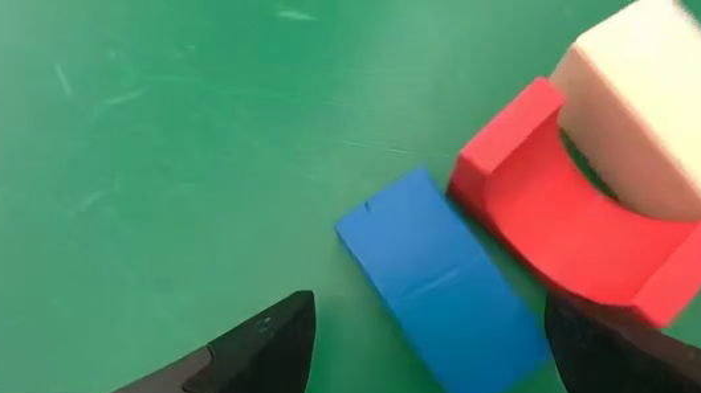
the small blue block at [467, 319] actual length: 5.8 cm
the small blue block at [467, 319] grasp width: 2.7 cm
range to the red arch block at [622, 258]: 10.5 cm
